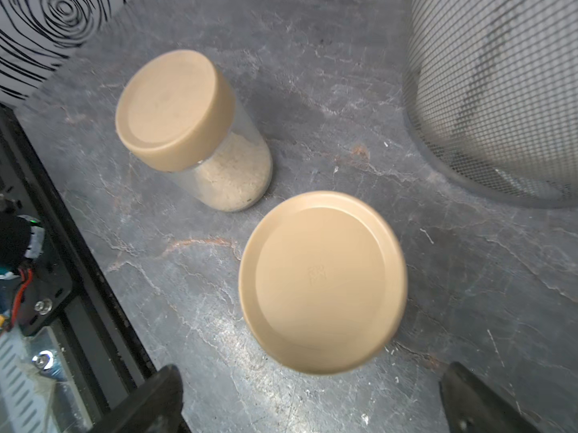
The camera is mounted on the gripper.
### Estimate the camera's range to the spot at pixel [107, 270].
The depth of the spot at pixel [107, 270] is 31.1 centimeters.

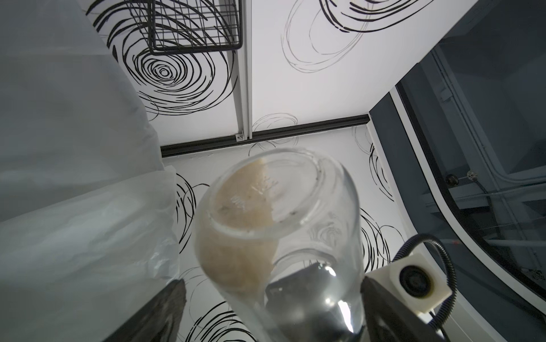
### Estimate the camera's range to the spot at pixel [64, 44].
The depth of the spot at pixel [64, 44] is 11.9 centimeters.

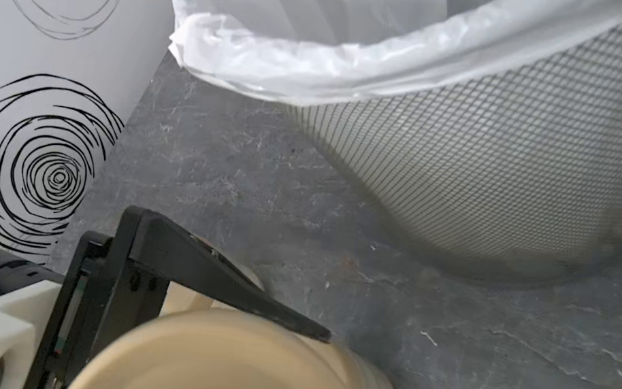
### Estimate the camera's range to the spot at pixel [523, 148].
The depth of the spot at pixel [523, 148] is 21.3 centimeters.

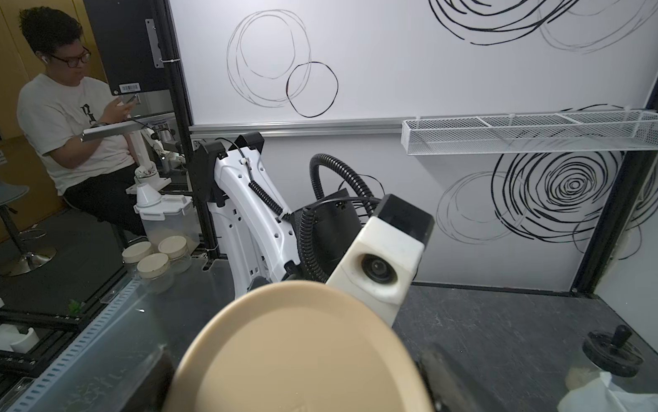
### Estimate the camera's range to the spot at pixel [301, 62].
The depth of the spot at pixel [301, 62] is 63.1 centimeters.

